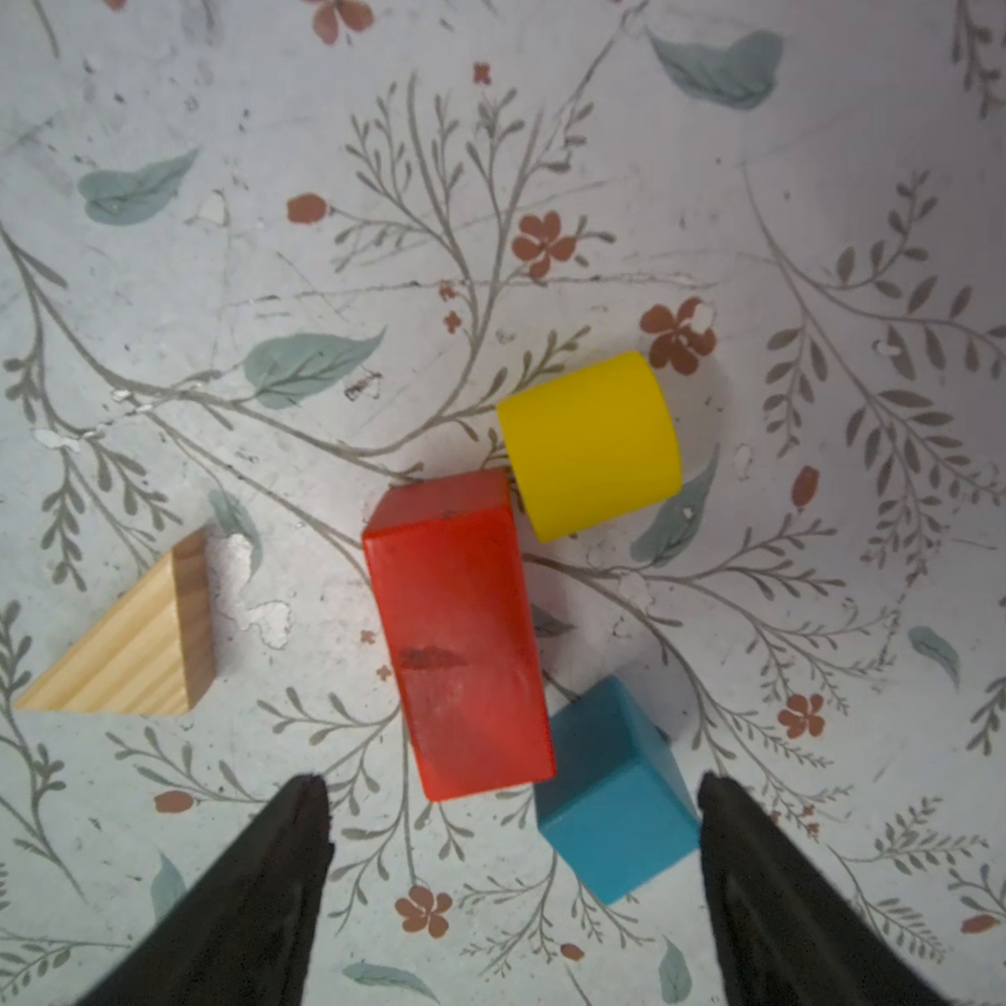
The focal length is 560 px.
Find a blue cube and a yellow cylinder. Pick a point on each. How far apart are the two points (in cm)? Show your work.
Blue cube: at (617, 819), depth ≈ 12.7 cm
Yellow cylinder: at (595, 455), depth ≈ 10.6 cm
Difference across the image ≈ 7.6 cm
Depth difference = 12.7 - 10.6 = 2.1 cm
Distance = sqrt(difference across the image^2 + depth difference^2) = sqrt(7.6^2 + 2.1^2) = 7.9 cm
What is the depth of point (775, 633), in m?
0.149
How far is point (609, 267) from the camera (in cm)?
12.4
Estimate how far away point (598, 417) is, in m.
0.105
